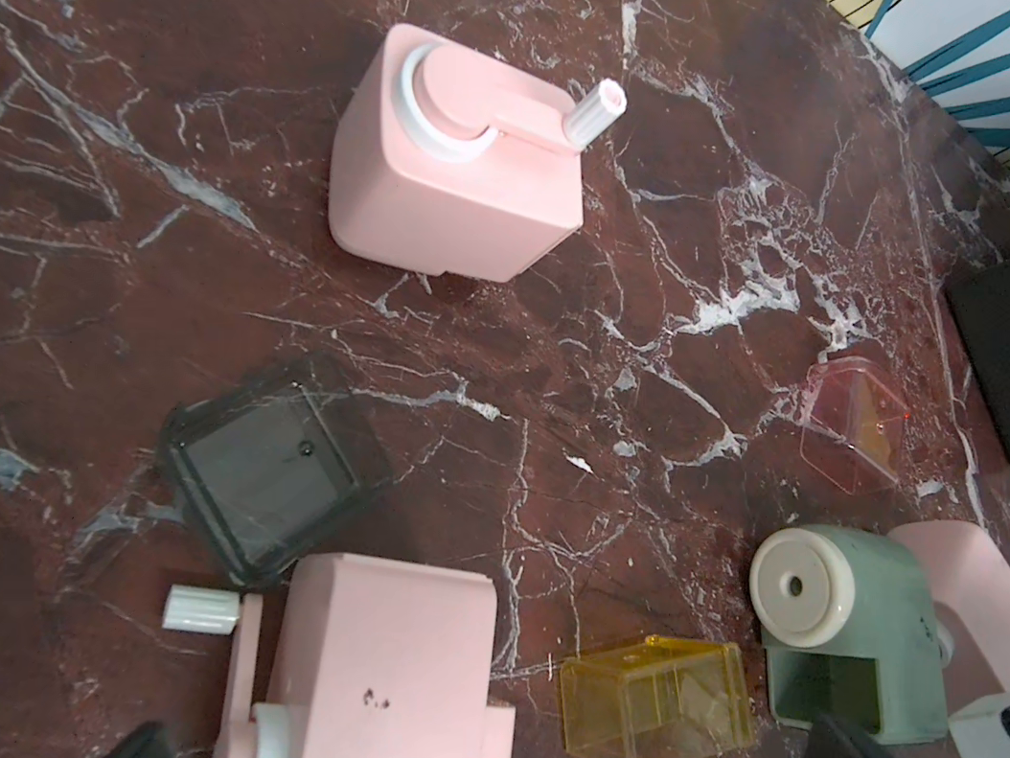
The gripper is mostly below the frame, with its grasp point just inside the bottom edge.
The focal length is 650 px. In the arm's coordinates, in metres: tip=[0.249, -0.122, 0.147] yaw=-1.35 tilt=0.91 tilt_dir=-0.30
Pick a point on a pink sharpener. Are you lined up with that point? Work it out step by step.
Pink sharpener: at (371, 734)
Going straight down, the gripper lands at: (318, 676)
Error right in the image ≈ 0.013 m
Error up in the image ≈ -0.013 m
Image right, in the arm's axes = (cos(yaw), sin(yaw)) = (cos(-1.35), sin(-1.35)) = (0.219, -0.976)
Image up, in the arm's axes = (-sin(yaw), cos(yaw)) = (0.976, 0.219)
Move = error right · image right + error up · image up = 0.013 · (0.219, -0.976) + (-0.013) · (0.976, 0.219) = (-0.010, -0.016) m
Target = tip + move = (0.249, -0.122) + (-0.010, -0.016) = (0.239, -0.138) m
Distance to move = √((-0.010)² + (-0.016)²) = 0.019 m
Lined up (within 0.02 m)? 0.019 < 0.02, so yes
